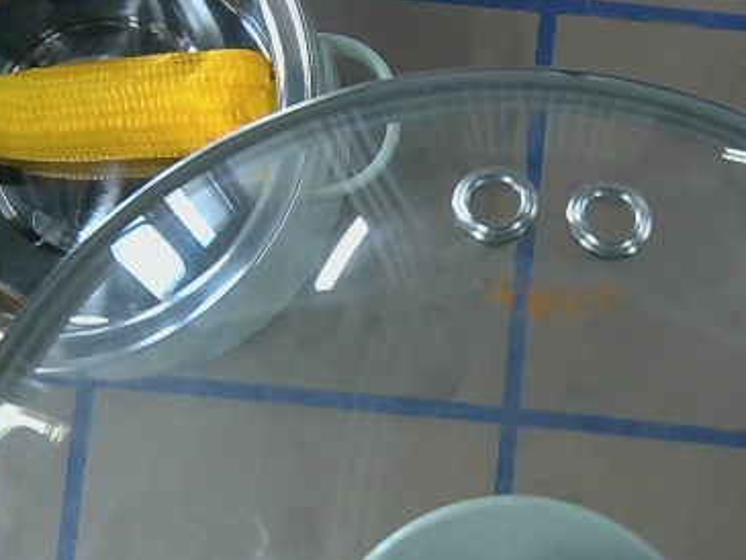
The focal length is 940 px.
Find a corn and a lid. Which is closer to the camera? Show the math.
Corn: at (74, 117), depth ≈ 44.6 cm
Lid: at (129, 522), depth ≈ 24.3 cm
Comparison: 24.3 < 44.6
Closer to the camera: lid
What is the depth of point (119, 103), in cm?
44.4
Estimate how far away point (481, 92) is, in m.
0.223
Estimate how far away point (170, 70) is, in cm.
44.7
